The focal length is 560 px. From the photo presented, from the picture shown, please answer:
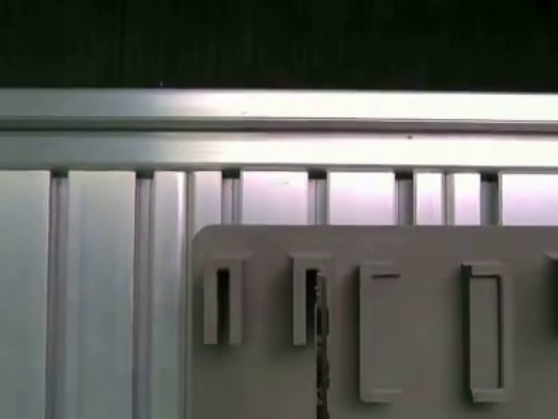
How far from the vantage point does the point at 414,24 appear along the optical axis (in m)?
1.11

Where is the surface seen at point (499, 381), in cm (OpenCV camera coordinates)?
(9.4, 7.3, 23.3)

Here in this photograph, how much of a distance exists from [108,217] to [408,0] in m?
1.01

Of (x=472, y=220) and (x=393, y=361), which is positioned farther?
(x=472, y=220)

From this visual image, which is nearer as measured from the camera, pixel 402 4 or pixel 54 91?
pixel 54 91

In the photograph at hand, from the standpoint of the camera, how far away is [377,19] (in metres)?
1.11

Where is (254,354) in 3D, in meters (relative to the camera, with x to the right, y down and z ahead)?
(-0.011, 0.064, 0.245)

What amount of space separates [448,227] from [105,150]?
0.16 metres

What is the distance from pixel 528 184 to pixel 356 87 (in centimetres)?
86.9

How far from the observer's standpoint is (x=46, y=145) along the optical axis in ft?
0.85

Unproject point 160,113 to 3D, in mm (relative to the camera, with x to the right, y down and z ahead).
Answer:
(-54, -43, 260)

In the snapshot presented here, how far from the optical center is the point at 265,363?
0.24 metres

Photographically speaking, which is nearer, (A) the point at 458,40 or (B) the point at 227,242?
(B) the point at 227,242

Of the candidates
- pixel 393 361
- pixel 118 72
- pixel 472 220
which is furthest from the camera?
pixel 118 72

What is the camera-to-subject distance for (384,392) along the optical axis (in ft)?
0.76

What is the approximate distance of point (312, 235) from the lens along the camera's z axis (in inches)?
9.80

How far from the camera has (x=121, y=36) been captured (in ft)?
3.62

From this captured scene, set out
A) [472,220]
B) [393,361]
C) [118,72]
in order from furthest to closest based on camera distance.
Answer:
[118,72]
[472,220]
[393,361]

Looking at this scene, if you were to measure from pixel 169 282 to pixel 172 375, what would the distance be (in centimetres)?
4.2

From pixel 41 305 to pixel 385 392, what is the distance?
158 millimetres

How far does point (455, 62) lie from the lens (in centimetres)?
110.2

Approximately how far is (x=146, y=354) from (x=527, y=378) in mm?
170

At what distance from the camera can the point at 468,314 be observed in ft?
0.78
